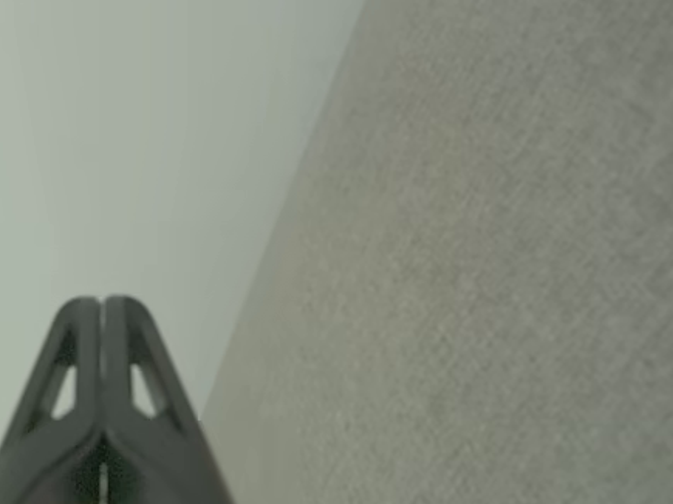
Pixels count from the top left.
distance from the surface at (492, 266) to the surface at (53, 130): 457 millimetres.
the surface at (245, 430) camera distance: 427 millimetres.
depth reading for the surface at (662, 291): 197 millimetres.
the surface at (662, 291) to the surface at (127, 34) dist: 479 millimetres.
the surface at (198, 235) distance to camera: 688 millimetres.
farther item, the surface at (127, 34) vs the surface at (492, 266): The surface at (127, 34).
